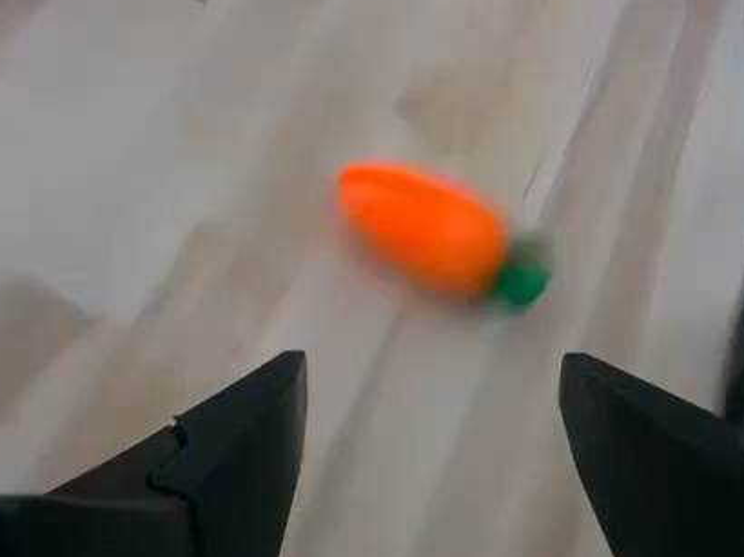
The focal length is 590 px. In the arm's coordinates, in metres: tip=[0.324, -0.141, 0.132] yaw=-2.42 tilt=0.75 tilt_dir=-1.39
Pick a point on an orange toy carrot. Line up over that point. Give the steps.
Orange toy carrot: at (423, 220)
Spot straight below the gripper: (267, 407)
Offset right in the picture ≈ 0.047 m
Offset up in the picture ≈ 0.068 m
Picture right, in the arm's axes = (cos(yaw), sin(yaw)) = (cos(-2.42), sin(-2.42)) = (-0.751, -0.661)
Picture up, in the arm's axes = (-sin(yaw), cos(yaw)) = (0.661, -0.751)
Move = offset right × picture right + offset up × picture up = 0.047 × (-0.751, -0.661) + 0.068 × (0.661, -0.751) = (0.010, -0.082) m
Target = tip + move = (0.324, -0.141) + (0.010, -0.082) = (0.334, -0.223) m
Length of the move = √(0.010² + (-0.082)²) = 0.083 m
Lined up to begin with (within 0.02 m)? 0.083 ≥ 0.02, so no
